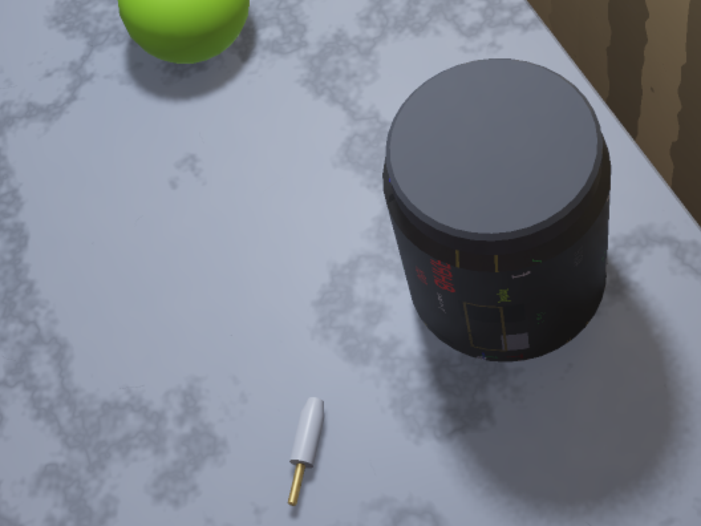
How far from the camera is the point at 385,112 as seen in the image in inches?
24.23

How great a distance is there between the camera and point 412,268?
50.2 centimetres

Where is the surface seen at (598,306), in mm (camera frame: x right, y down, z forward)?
(108, 19, 541)

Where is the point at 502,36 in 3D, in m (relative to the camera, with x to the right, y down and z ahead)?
(0.077, -0.115, 0.626)

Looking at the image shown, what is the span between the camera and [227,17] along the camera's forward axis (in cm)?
61.2

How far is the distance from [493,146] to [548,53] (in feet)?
0.556

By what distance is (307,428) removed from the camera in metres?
0.533

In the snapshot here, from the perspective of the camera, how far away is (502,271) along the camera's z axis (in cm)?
46.3

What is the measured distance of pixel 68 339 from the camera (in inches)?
23.00

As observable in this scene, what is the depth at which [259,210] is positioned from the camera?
0.600m

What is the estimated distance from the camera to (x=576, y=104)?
46.8 centimetres

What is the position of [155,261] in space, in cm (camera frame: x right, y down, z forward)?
(-9.4, -0.1, 59.7)

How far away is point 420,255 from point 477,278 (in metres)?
0.024

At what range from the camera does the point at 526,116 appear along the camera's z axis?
469mm
